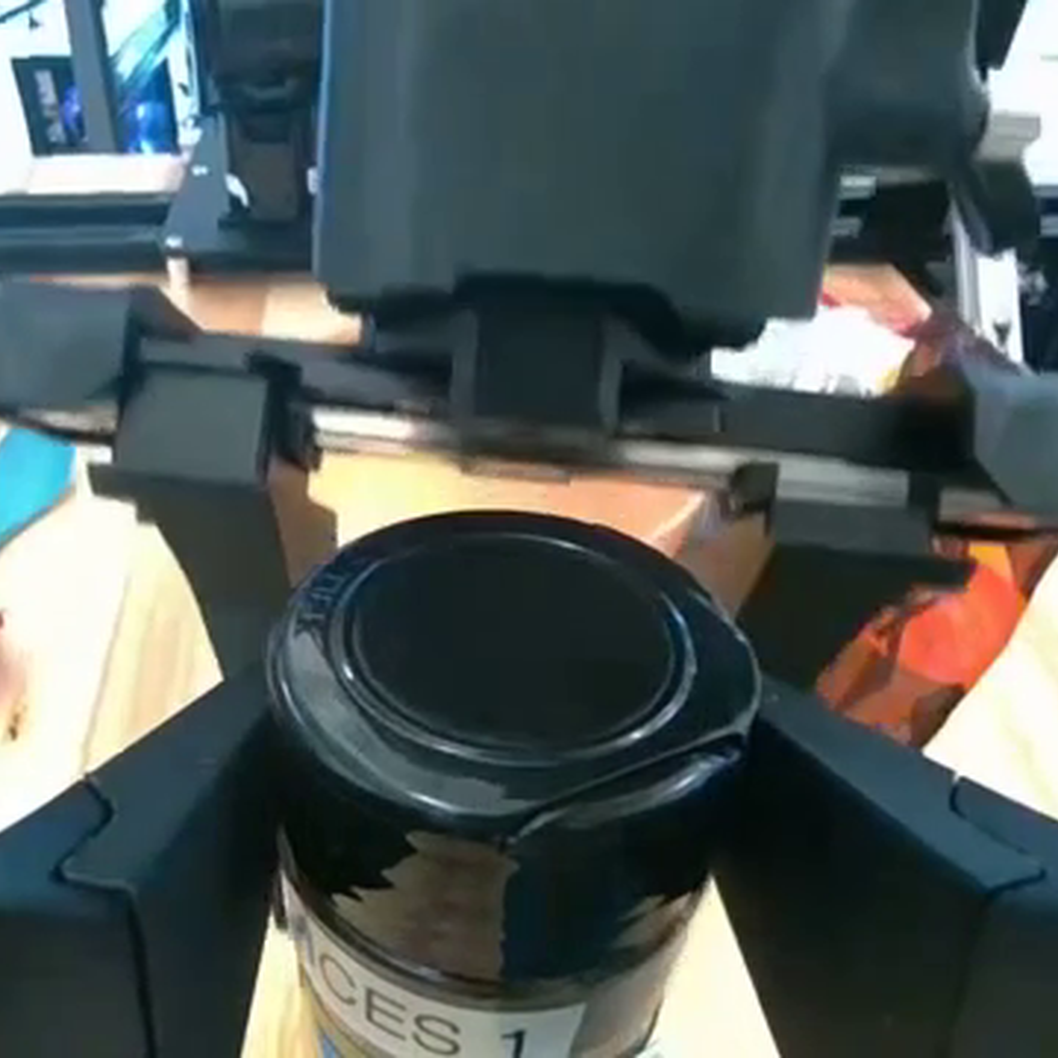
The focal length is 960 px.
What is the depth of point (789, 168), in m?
0.081
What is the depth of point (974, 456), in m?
0.126
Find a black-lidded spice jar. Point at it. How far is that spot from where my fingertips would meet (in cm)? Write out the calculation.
Where the fingertips would meet: at (499, 704), depth ≈ 11.0 cm
Black-lidded spice jar: at (512, 674), depth ≈ 8.4 cm
Forward = object depth − fingertip depth = 8.4 − 11.0 = -2.6 cm
Right of the fingertips ≈ -0.1 cm
Down from the fingertips ≈ -0.7 cm
Total distance = √(forward² + right² + down²) = √((-2.6)² + (-0.1)² + (-0.7)²) = 2.7 cm
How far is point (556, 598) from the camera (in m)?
0.092
